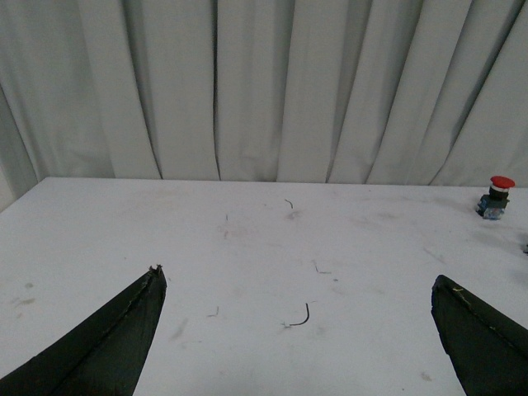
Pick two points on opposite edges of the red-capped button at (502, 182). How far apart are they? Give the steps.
Physical size ≈ 3.7 cm
Edge pixels: (492, 182), (514, 182)
Size in pixels = 514 − 492 = 22 px
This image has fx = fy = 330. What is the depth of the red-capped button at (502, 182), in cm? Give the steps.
Depth = focal length × physical size ÷ size in pixels = 330 × 3.7 ÷ 22 = 55.5 cm
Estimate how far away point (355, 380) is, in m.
0.34
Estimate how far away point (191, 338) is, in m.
0.37
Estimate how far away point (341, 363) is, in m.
0.35
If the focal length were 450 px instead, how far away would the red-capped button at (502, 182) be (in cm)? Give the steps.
Depth = focal length × physical size ÷ size in pixels = 450 × 3.7 ÷ 22 = 75.7 cm
